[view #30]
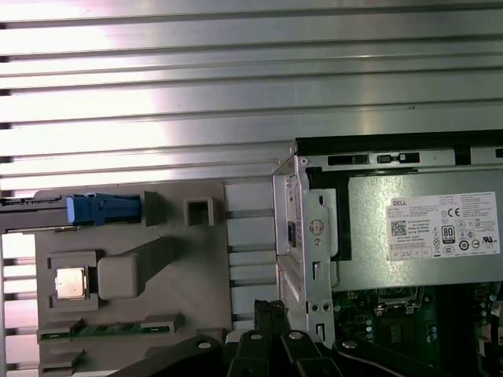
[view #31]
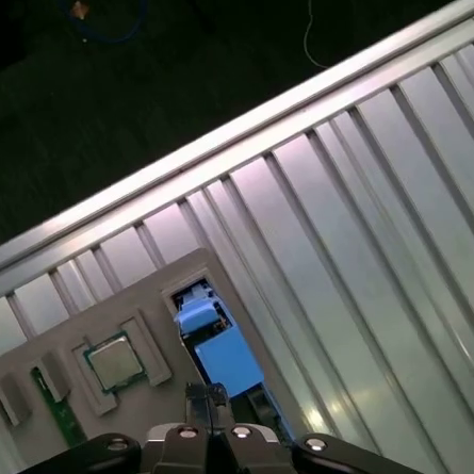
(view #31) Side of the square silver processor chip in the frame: left.
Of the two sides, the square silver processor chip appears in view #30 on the left.
